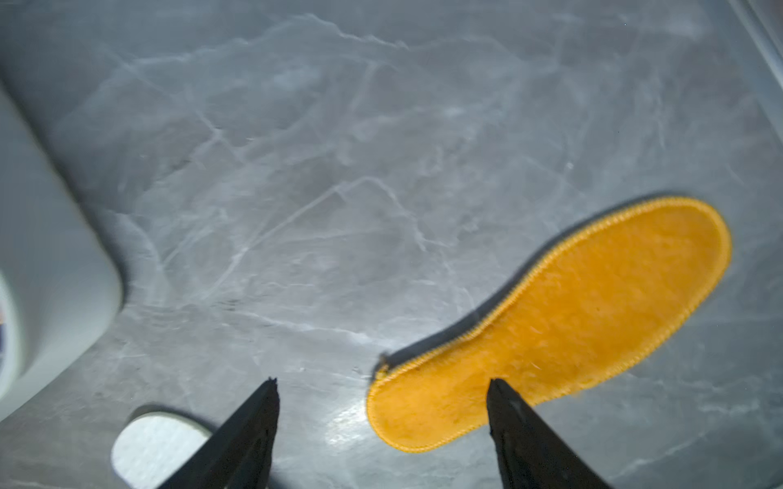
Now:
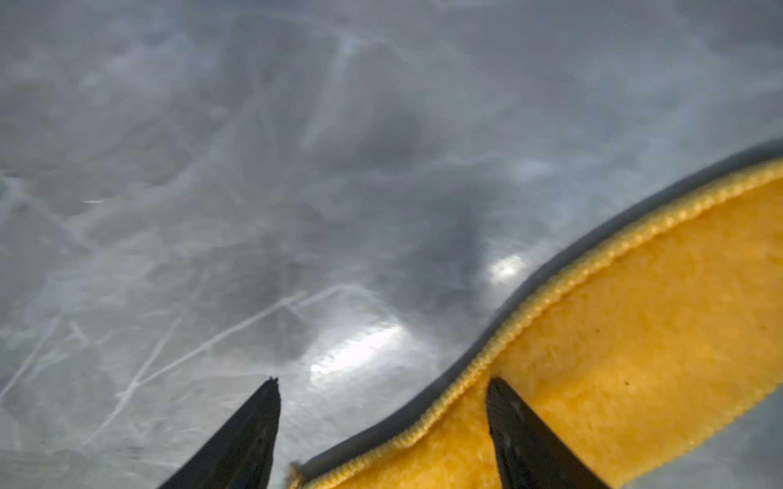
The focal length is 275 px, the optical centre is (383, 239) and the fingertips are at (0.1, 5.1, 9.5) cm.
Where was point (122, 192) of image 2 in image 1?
[266, 133]
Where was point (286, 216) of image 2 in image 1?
[340, 141]
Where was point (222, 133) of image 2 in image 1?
[316, 104]
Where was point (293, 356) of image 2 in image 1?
[337, 224]
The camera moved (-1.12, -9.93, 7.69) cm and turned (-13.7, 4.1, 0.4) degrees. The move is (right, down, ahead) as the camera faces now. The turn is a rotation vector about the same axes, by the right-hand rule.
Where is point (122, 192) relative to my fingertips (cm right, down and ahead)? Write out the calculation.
In image 1: (266, 133)
Lens distortion: small, but non-square pixels can throw off triangulation
Depth ≈ 8.9 cm
Right of the camera = (x - centre x) × depth / focal length = (122 - 383) × 8.9 / 275 = -8.4 cm
Down from the camera = (y - centre y) × depth / focal length = (192 - 239) × 8.9 / 275 = -1.5 cm
Offset = (right, down, depth) - fingertips = (-8.4, -1.5, 8.9) - (0.1, 5.1, 9.5) = (-8.5, -6.6, -0.6) cm
Between the fingers? no
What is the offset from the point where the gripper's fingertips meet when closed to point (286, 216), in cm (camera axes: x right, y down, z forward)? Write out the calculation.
In image 1: (340, 141)
Lens distortion: small, but non-square pixels can throw off triangulation
Depth ≈ 9.1 cm
Right of the camera = (x - centre x) × depth / focal length = (286 - 383) × 9.1 / 275 = -3.2 cm
Down from the camera = (y - centre y) × depth / focal length = (216 - 239) × 9.1 / 275 = -0.8 cm
Offset = (right, down, depth) - fingertips = (-3.2, -0.8, 9.1) - (0.1, 5.1, 9.5) = (-3.3, -5.9, -0.4) cm
Between the fingers? no
